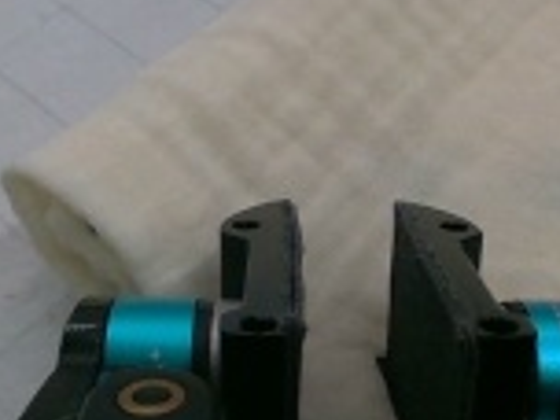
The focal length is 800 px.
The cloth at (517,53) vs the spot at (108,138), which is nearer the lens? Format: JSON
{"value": "spot at (108,138)"}
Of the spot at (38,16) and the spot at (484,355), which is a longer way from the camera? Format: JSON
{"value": "spot at (38,16)"}
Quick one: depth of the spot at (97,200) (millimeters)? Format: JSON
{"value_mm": 100}
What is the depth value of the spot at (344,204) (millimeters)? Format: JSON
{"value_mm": 114}
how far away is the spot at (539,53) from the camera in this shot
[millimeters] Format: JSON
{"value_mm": 139}
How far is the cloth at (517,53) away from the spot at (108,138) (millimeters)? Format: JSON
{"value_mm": 74}
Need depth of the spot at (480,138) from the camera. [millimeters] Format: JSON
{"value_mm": 125}
